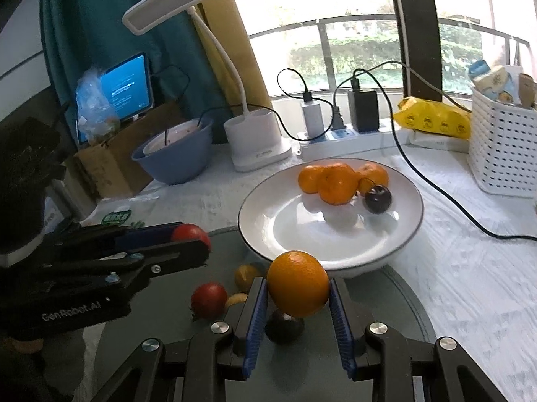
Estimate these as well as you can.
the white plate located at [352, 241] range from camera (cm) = 20.6
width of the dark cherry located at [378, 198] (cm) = 2.9
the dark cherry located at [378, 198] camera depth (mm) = 213
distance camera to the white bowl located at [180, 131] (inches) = 16.1
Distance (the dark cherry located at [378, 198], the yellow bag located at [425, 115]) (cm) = 20.4
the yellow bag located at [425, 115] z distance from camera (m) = 0.298
